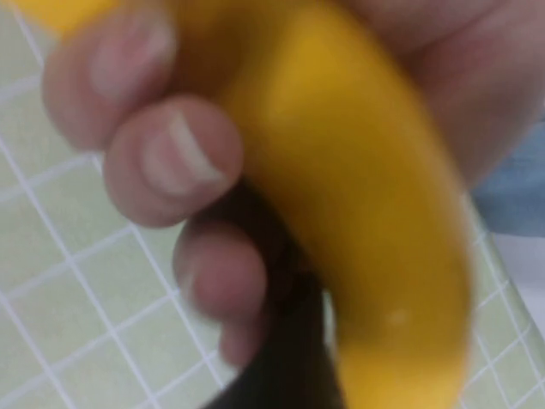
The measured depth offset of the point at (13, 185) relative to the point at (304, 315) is 28.4 cm.
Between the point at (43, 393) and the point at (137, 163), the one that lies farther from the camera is the point at (43, 393).
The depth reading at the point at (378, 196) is 9.2 cm.
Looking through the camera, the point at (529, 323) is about 58.9 cm away.
